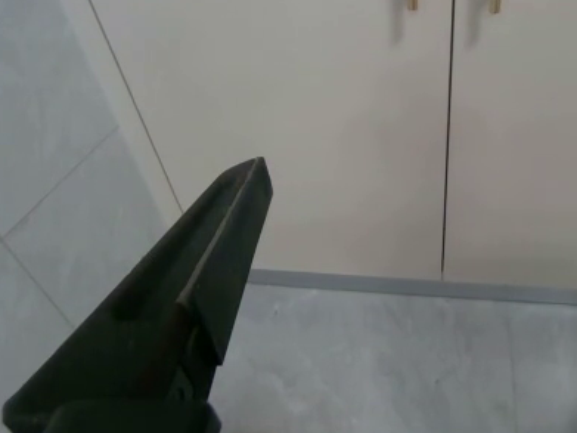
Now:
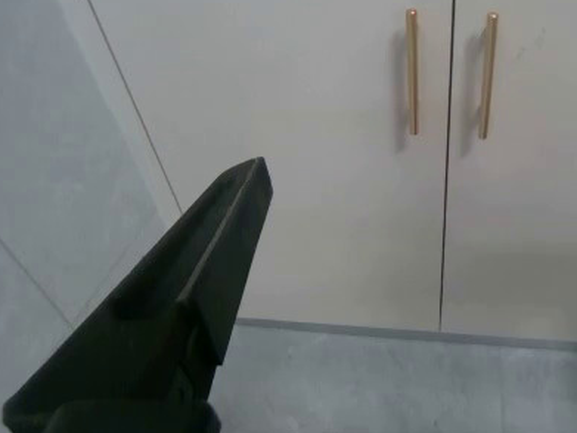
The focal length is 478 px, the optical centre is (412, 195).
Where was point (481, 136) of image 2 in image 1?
[493, 12]
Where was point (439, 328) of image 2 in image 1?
[441, 277]
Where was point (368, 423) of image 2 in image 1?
[361, 382]
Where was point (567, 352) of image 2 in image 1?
out of view
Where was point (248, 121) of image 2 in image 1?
[221, 6]
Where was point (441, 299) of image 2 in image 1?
[444, 238]
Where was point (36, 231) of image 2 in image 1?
out of view
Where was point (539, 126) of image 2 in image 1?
[561, 3]
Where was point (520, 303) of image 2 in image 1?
[533, 243]
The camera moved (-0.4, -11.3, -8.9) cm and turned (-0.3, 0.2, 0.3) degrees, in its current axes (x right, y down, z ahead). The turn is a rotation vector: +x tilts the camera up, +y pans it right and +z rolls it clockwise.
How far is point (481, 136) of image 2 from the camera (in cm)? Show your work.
Same point in image 1: (493, 12)
Lens distortion: small
Without the rotation = (493, 12) rotated by (0.3, -0.2, -0.3) degrees = (490, 9)
Parallax in y = 9 - 136 = -127 px
Pixels from centre = 9 - 195 = -186 px
Depth = (focal length * move down - pixels from centre * move ahead) / parallax = (478 * (-11.3) - (-186) * (-8.9)) / (-127) = (-5401.4 - 1655.4) / (-127) = -7056.8 / (-127) = 55.6 cm
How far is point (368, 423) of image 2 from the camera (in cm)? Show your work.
Same point in image 1: (361, 382)
Lens distortion: small
Without the rotation = (361, 382) rotated by (0.3, -0.2, -0.3) degrees = (360, 379)
Parallax in y = 379 - 423 = -44 px
Pixels from centre = 379 - 195 = 184 px
Depth = (focal length * move down - pixels from centre * move ahead) / parallax = (478 * (-11.3) - 184 * (-8.9)) / (-44) = (-5401.4 - (-1637.6)) / (-44) = -3763.8 / (-44) = 85.5 cm
